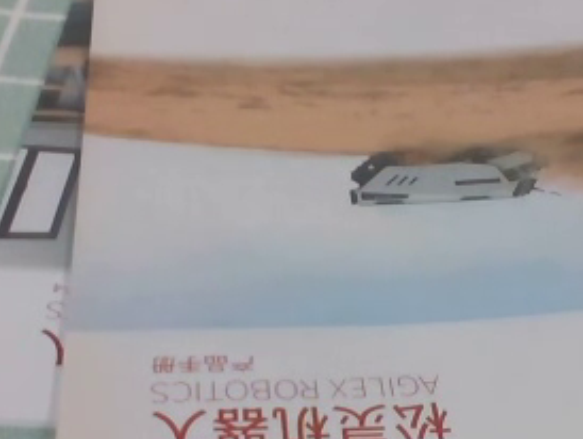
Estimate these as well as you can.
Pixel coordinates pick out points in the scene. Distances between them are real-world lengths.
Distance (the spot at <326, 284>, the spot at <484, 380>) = 0.054m
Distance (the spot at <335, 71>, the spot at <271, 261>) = 0.101m
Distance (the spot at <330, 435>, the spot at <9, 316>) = 0.095m
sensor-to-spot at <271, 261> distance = 0.350m
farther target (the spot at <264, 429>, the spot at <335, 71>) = the spot at <335, 71>
